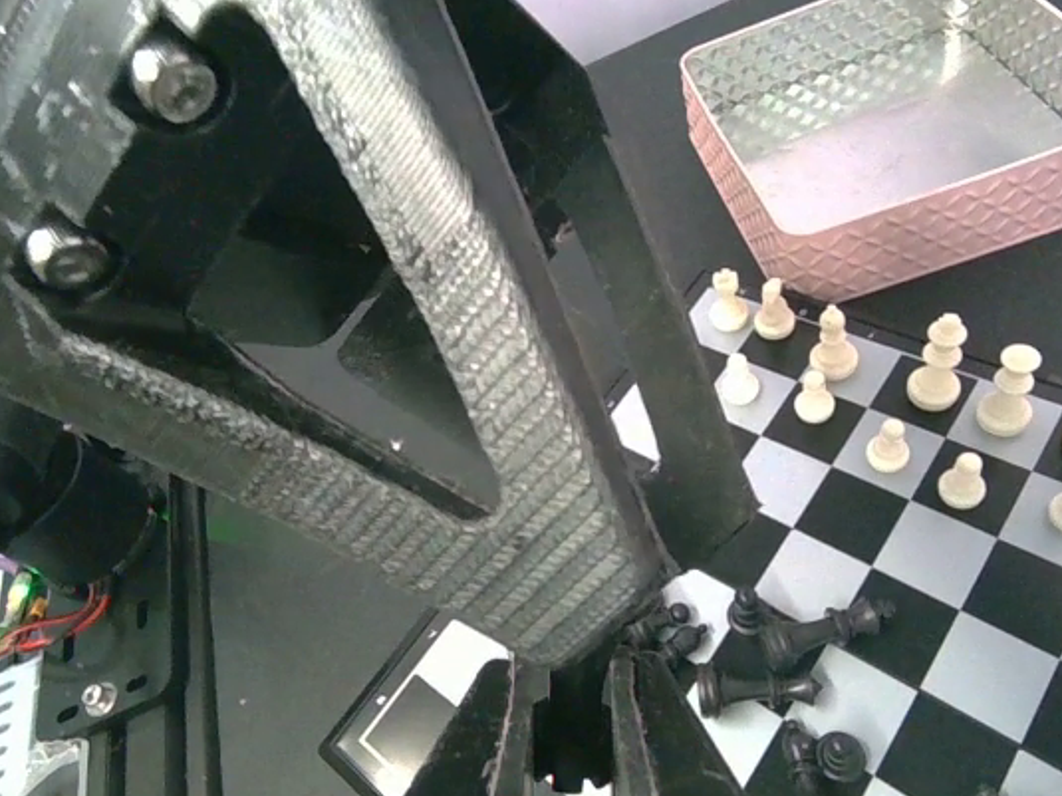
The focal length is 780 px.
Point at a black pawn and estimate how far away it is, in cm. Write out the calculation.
Pixel: (721, 691)
Edges: (699, 691), (818, 691)
Apparent size = 818 - 699 = 119 px
Actual size ≈ 3.9 cm
Depth = focal length * actual size / apparent size = 780 * 3.9 / 119 = 25.6 cm
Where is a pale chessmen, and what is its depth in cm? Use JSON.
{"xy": [933, 384], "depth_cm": 30.5}
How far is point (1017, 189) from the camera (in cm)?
33.7
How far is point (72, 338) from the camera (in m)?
0.076
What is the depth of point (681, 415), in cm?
11.3
